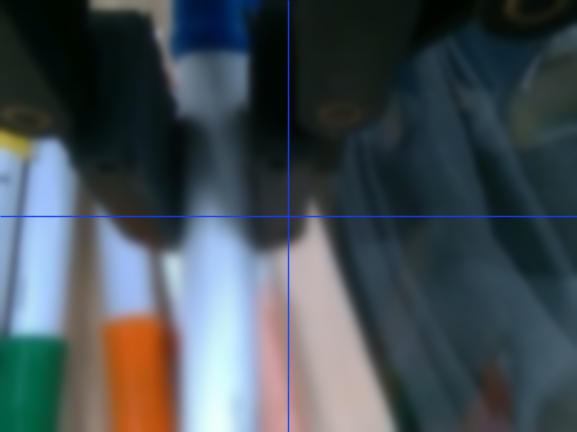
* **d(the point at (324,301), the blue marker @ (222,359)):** 74 millimetres.
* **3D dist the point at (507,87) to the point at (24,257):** 189 millimetres.
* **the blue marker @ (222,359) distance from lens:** 110 millimetres.
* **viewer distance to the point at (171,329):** 163 millimetres.
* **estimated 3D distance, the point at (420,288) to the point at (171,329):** 110 millimetres.
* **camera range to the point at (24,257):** 151 millimetres.
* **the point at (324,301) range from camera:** 180 millimetres.
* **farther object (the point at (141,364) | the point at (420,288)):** The point at (420,288).
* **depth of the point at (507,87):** 228 millimetres.
